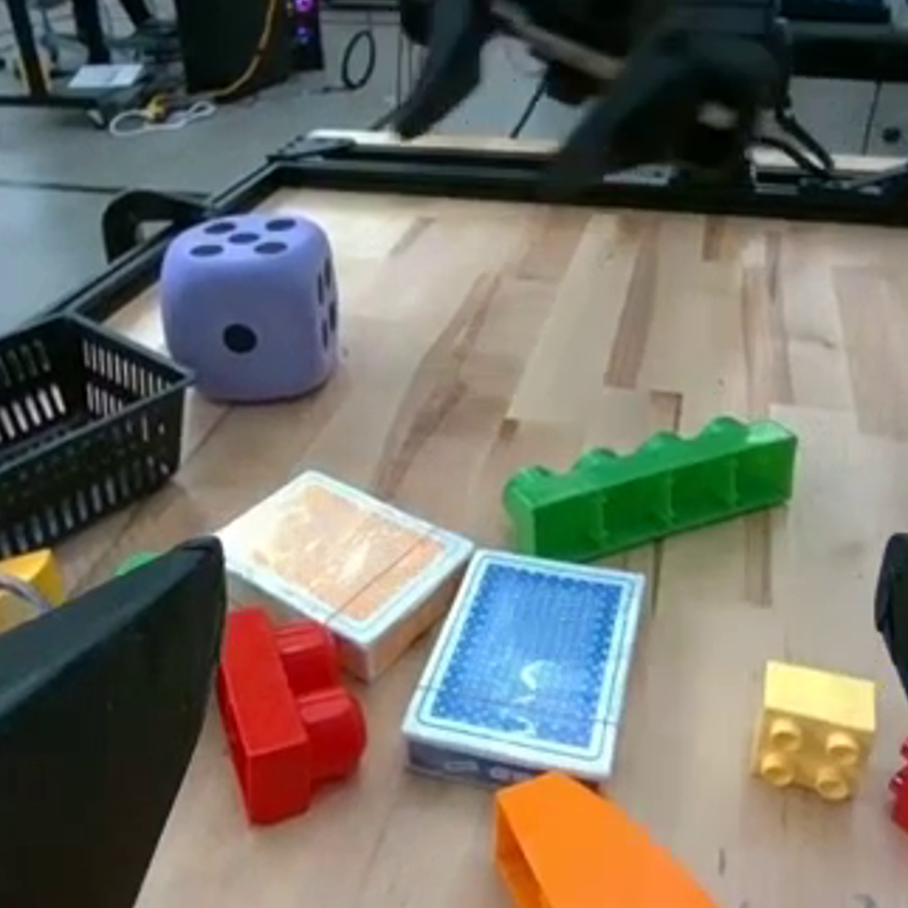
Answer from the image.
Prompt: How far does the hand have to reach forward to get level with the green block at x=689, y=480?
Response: Estimated 25.0 centimetres.

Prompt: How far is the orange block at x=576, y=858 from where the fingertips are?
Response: Distance is 15.3 centimetres.

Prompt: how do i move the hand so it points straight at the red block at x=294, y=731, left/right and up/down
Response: Shift 6.4 centimetres to the left and 12.4 centimetres down.

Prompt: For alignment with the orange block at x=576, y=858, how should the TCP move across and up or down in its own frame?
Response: The sideways and vertical offset from the gripper's axis to the orange block at x=576, y=858 is 1.5 centimetres to the right and 12.8 centimetres down.

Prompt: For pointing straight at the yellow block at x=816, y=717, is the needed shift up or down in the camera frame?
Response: It's down.

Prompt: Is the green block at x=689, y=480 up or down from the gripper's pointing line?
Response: For pointing at the green block at x=689, y=480, the required vertical shift in the gripper frame is down.

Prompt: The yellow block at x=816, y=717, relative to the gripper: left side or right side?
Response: Going by the photo, right.

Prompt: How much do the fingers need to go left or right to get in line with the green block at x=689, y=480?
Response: Approximately 7.7 centimetres to the right.

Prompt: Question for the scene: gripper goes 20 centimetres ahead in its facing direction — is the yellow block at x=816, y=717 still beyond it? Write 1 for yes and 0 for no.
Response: 0

